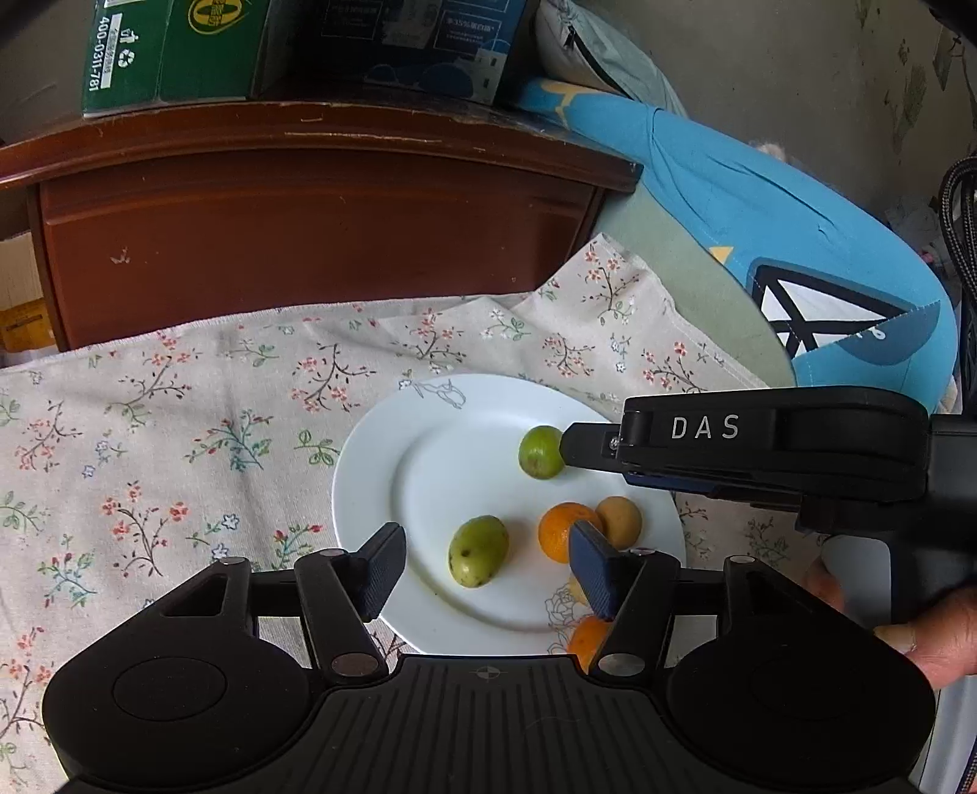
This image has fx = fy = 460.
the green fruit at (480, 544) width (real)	2.6 centimetres
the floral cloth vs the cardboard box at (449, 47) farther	The cardboard box
